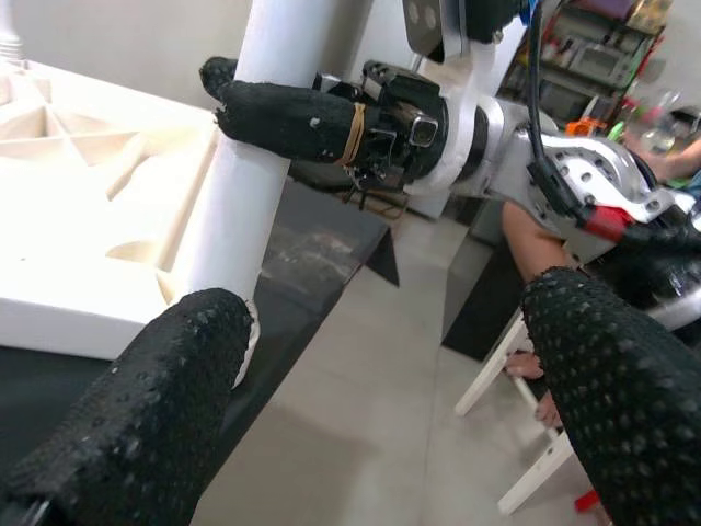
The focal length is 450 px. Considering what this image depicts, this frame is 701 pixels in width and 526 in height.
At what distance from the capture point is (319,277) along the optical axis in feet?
1.567

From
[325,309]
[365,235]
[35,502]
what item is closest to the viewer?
[35,502]

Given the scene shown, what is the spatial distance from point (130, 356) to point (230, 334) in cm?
2.2

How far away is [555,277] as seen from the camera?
3.72 inches

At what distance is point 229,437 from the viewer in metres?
0.283

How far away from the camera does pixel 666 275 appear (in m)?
0.233

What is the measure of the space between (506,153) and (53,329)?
283 mm

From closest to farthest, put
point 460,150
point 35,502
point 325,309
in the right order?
point 35,502
point 460,150
point 325,309

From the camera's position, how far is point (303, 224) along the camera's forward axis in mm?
580

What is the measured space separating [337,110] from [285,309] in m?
0.248

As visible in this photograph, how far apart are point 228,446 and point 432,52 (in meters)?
0.259

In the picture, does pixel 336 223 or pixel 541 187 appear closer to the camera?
pixel 541 187

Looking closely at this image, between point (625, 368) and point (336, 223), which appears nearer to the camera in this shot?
point (625, 368)

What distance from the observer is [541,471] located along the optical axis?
1.000m

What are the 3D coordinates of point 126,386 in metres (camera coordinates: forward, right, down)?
(0.061, -0.031, 0.017)

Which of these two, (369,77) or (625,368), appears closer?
(625,368)

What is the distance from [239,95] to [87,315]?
0.170 meters

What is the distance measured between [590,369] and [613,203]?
0.609 feet

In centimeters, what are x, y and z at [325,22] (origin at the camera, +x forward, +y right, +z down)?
(19.5, -1.3, -10.5)

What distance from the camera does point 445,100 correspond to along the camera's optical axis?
0.219 metres

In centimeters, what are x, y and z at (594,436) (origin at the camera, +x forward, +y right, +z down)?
(7.2, 3.9, 2.8)

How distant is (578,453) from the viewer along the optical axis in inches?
3.04

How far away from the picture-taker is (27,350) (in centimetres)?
27.2
